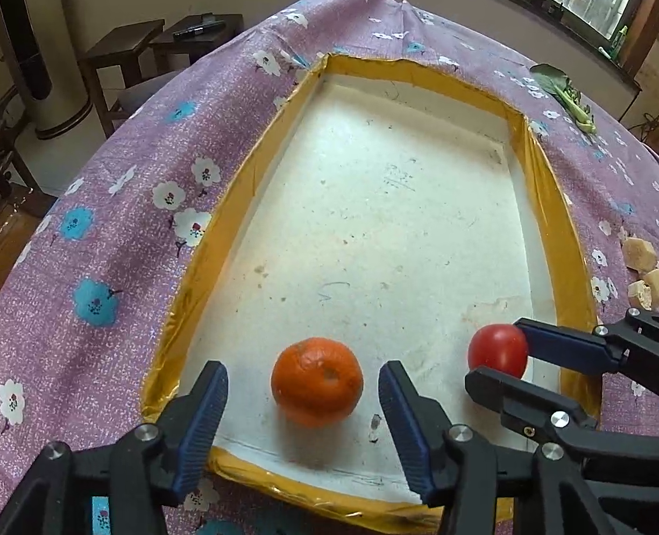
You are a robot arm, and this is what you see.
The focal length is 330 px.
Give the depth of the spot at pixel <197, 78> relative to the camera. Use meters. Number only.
0.226
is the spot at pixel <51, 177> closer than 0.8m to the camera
nope
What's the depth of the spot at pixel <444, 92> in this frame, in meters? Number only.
0.248
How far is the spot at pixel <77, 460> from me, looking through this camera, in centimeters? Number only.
5.6
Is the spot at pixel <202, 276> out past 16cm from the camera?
nope
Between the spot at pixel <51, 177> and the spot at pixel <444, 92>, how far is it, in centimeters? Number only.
158.7
